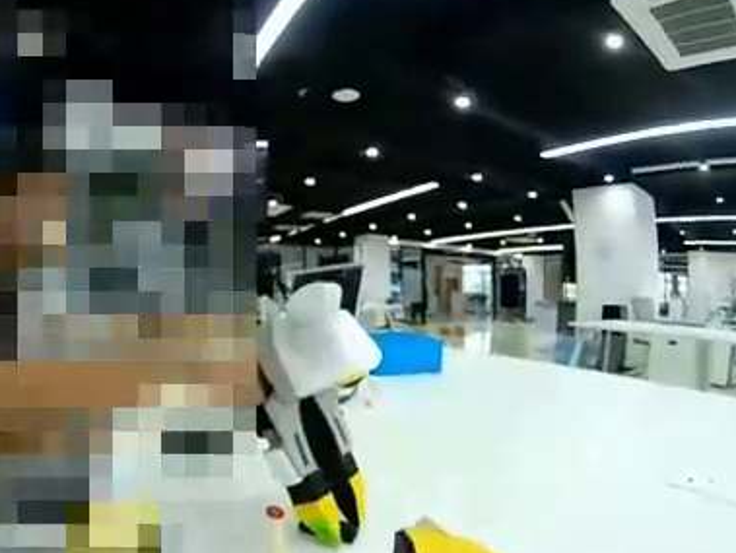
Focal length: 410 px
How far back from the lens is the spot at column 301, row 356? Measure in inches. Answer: 11 in
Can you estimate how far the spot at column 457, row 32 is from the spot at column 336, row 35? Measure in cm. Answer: 84 cm
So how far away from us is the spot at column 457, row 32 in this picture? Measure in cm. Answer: 249 cm
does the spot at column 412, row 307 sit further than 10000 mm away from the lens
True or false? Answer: false
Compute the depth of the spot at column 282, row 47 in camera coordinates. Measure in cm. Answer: 263 cm
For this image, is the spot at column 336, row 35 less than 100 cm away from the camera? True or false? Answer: false
